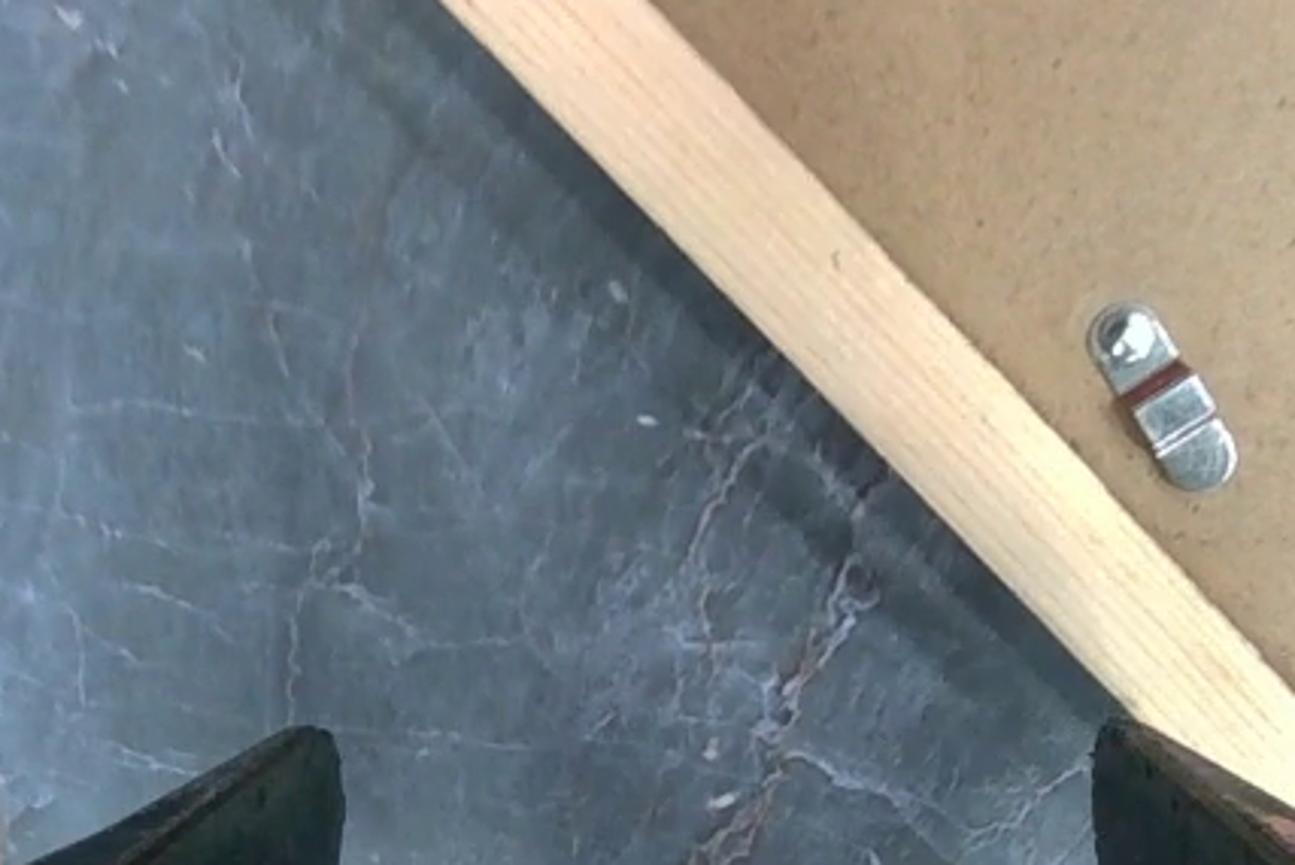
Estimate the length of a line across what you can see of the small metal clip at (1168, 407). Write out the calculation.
Physical size ≈ 2.3 cm
Endpoints: (1102, 311), (1220, 483)
Size in the image = √((1220 - 1102)² + (483 - 311)²) = 209 px
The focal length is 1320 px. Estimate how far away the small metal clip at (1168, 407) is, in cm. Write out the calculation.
Depth = focal length × physical size / size in the image = 1320 × 2.3 / 209 = 14.5 cm
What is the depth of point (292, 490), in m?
0.168
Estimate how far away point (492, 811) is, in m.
0.177
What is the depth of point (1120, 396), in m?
0.145
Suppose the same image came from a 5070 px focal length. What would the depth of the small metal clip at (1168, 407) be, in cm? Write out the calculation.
Depth = focal length × physical size / size in the image = 5070 × 2.3 / 209 = 55.8 cm
